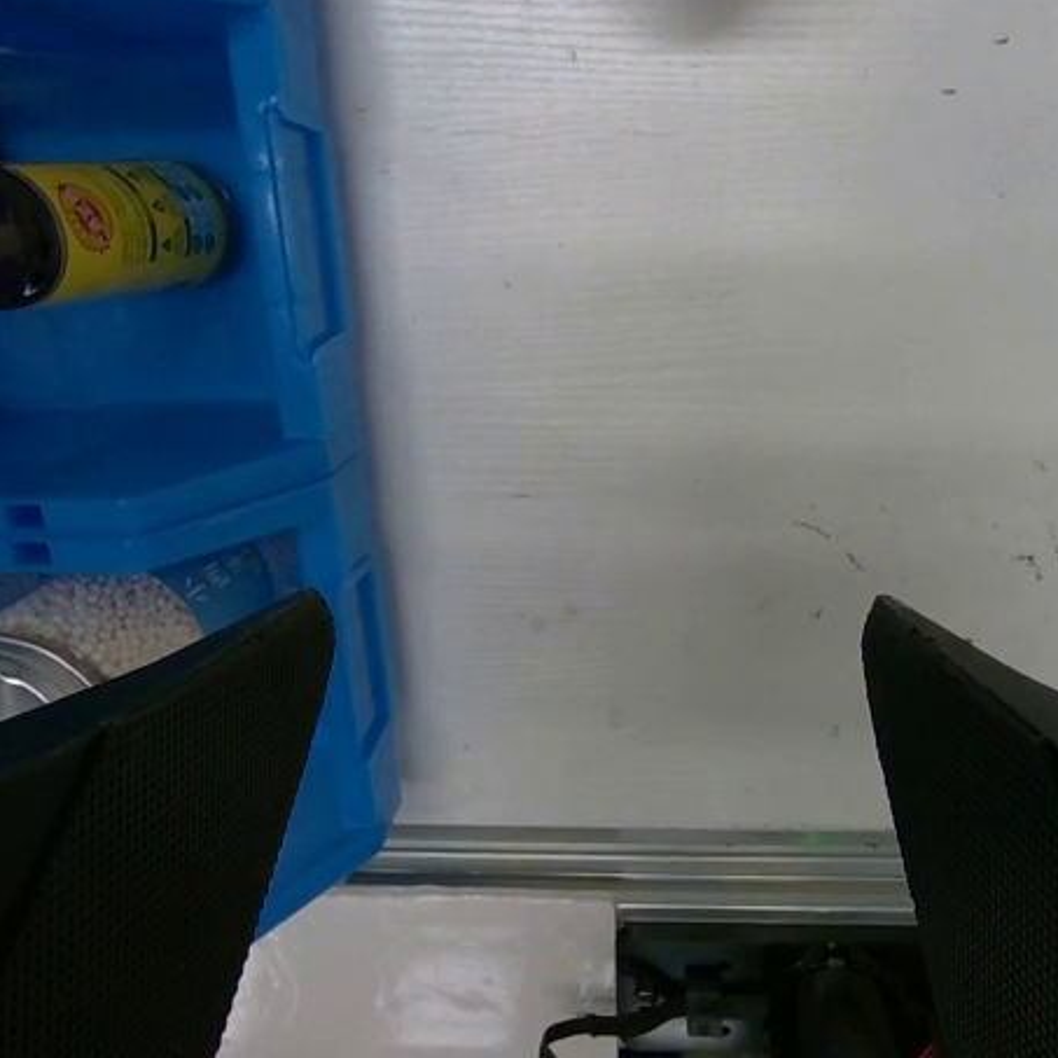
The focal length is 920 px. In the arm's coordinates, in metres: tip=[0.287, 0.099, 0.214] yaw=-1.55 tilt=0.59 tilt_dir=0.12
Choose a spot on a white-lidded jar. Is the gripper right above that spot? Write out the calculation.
White-lidded jar: at (80, 631)
Going straight down, the gripper lands at: (651, 392)
Offset right in the image: about -0.146 m
Offset up in the image: about -0.044 m
Image right, in the arm's axes = (cos(yaw), sin(yaw)) = (cos(-1.55), sin(-1.55)) = (0.021, -1.000)
Image up, in the arm's axes = (-sin(yaw), cos(yaw)) = (1.000, 0.021)
Move = offset right * image right + offset up * image up = -0.146 * (0.021, -1.000) + (-0.044) * (1.000, 0.021) = (-0.047, 0.145) m
New position = tip + move = (0.287, 0.099) + (-0.047, 0.145) = (0.240, 0.244) m
Distance to move = sqrt((-0.047)^2 + 0.145^2) = 0.152 m
Lined up (within 0.02 m)? 0.152 >= 0.02, so no
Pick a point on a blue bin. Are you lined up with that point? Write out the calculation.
Blue bin: at (127, 433)
Going straight down, the gripper lands at: (651, 392)
Offset right in the image: about -0.179 m
Offset up in the image: about -0.009 m
Image right, in the arm's axes = (cos(yaw), sin(yaw)) = (cos(-1.55), sin(-1.55)) = (0.021, -1.000)
Image up, in the arm's axes = (-sin(yaw), cos(yaw)) = (1.000, 0.021)
Move = offset right * image right + offset up * image up = -0.179 * (0.021, -1.000) + (-0.009) * (1.000, 0.021) = (-0.013, 0.179) m
New position = tip + move = (0.287, 0.099) + (-0.013, 0.179) = (0.274, 0.278) m
Distance to move = sqrt((-0.013)^2 + 0.179^2) = 0.179 m
Lined up (within 0.02 m)? 0.179 >= 0.02, so no
